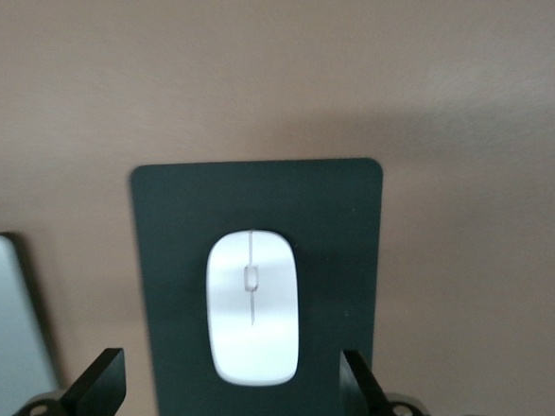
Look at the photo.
Prompt: How far away from the fingertips is the mouse located at (252, 308)?
Response: 7.3 centimetres.

